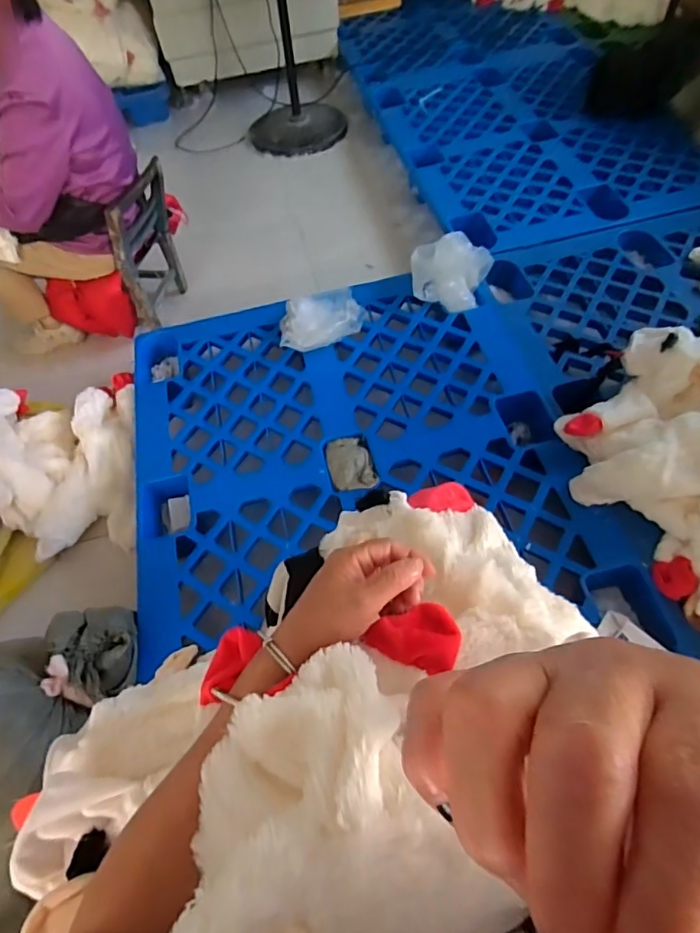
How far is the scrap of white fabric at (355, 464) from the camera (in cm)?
122.4
